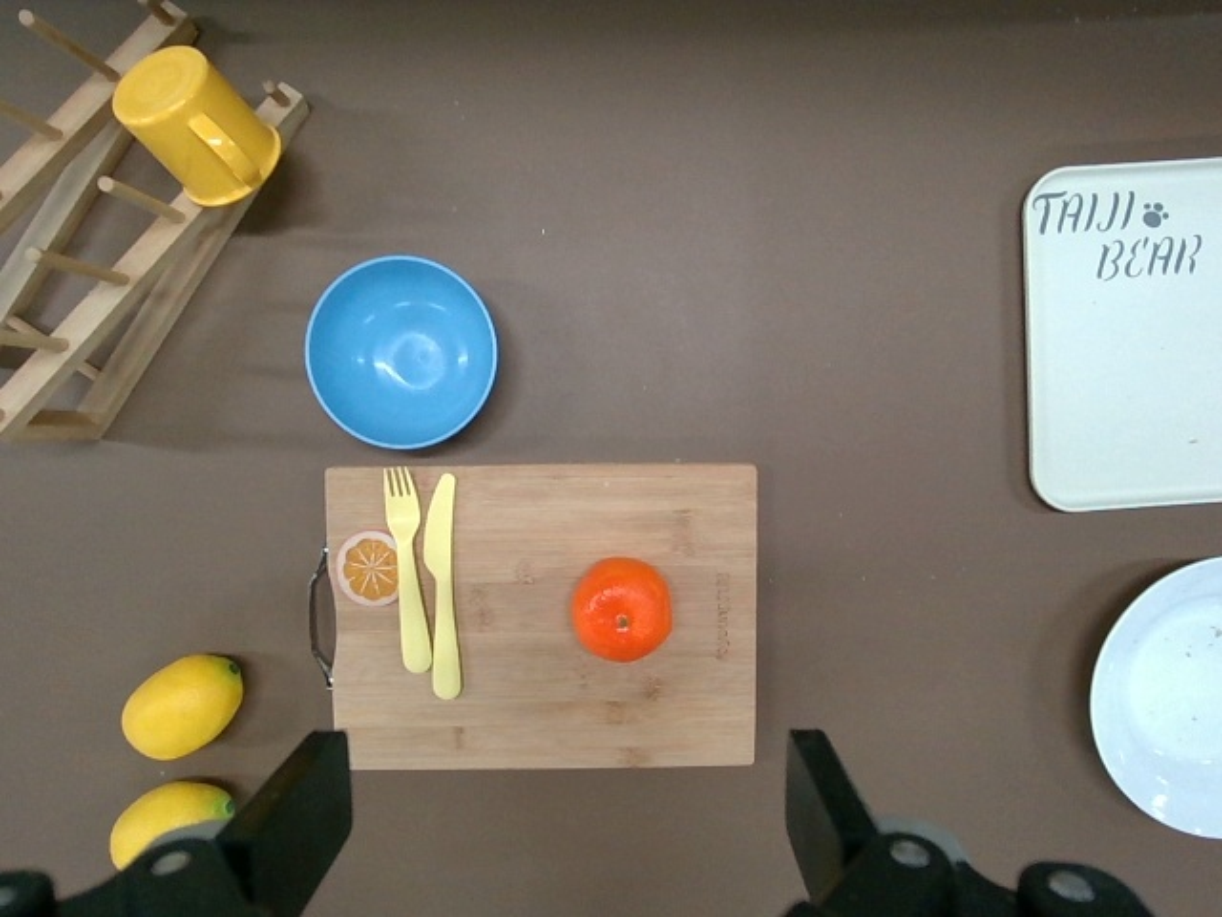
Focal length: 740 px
Would a sleeve tailored to the blue bowl located at x=401, y=335 be too loose on the orange located at x=621, y=597?
Answer: Yes
If we cropped this photo down to only its right half, would the plate located at x=1156, y=688 still be in it?
Answer: Yes
Would the centre of the photo get closer to the blue bowl located at x=401, y=335 if the blue bowl located at x=401, y=335 were nudged slightly leftward?
Answer: No
